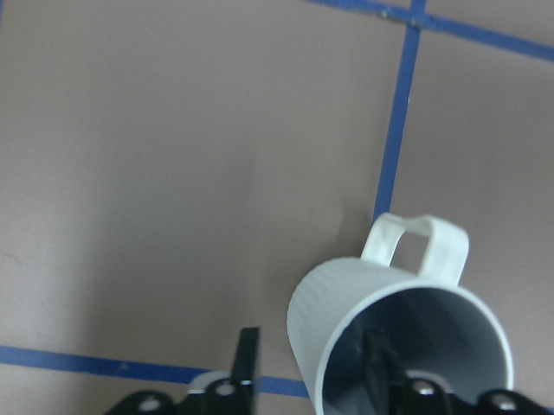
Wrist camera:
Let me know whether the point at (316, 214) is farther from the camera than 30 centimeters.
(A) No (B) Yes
A
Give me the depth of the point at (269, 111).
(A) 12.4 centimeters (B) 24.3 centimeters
B
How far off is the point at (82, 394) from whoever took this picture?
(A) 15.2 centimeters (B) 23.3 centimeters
B
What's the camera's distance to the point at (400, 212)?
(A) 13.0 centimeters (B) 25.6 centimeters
B
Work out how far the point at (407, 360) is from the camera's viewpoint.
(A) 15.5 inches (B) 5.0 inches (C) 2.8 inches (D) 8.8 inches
D
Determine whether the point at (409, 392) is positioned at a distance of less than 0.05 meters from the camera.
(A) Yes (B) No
B
